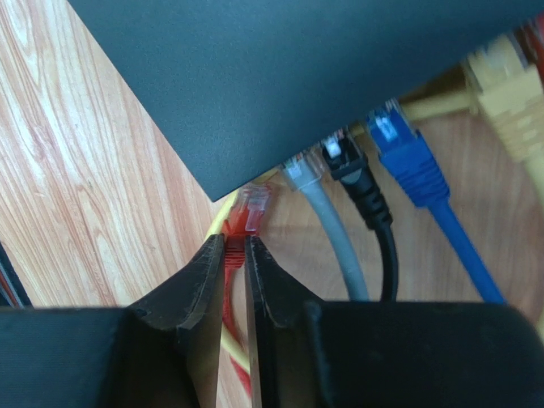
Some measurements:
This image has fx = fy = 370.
The camera depth at point (86, 43) is 13.5 cm.
The camera sees point (179, 303) at a depth of 7.8 cm.
From point (514, 258) to point (274, 298) it is 10.2 cm.
The estimated distance from point (179, 303) to point (516, 186) is 11.5 cm.
Along the optical axis, point (514, 258) lies beyond point (263, 153) by 2.5 cm.
Relative to point (274, 298), point (516, 186) is further back by 4.4 cm.
Point (495, 185) lies at roughly 12.8 cm from the camera.
